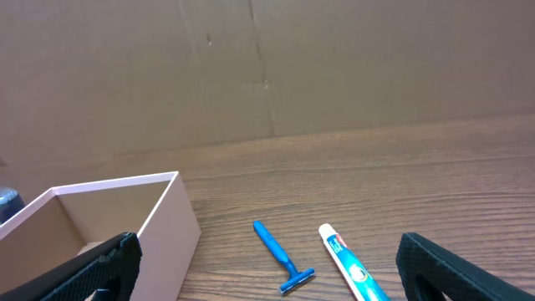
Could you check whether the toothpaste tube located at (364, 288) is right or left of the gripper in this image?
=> Right
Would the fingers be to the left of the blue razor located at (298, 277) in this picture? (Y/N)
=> Y
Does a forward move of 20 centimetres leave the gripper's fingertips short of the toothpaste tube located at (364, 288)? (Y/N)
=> N
